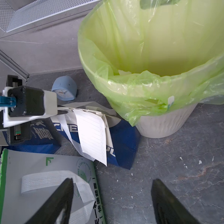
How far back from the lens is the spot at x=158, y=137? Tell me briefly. About 15.6 in from the camera.
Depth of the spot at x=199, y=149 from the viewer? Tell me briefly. About 14.0 in from the camera.
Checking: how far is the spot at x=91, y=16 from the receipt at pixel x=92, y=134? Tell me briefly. I'd say 8.9 in.
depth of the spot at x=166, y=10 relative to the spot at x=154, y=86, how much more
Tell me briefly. 5.2 in, approximately.
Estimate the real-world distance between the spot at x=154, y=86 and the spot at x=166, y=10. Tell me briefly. The distance is about 9.2 in.
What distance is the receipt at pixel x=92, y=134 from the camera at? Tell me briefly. That's 10.0 in.
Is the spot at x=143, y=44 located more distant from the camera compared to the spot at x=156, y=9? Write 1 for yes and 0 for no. 1
